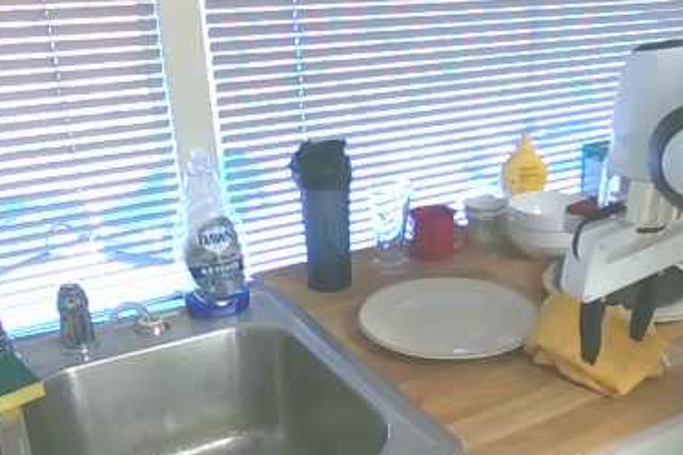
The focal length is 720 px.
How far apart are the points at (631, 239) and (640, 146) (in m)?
0.101
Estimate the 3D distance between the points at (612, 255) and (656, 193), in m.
0.076
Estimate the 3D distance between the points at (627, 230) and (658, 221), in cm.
3.1
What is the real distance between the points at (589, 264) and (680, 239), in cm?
15.9
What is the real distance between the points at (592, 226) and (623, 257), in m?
0.060
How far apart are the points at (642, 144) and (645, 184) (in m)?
0.041
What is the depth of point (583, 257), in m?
0.744
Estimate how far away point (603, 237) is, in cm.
73.6
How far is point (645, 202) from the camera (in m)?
0.737
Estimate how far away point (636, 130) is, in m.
0.712
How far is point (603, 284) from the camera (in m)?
0.768
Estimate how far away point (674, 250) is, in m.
0.828
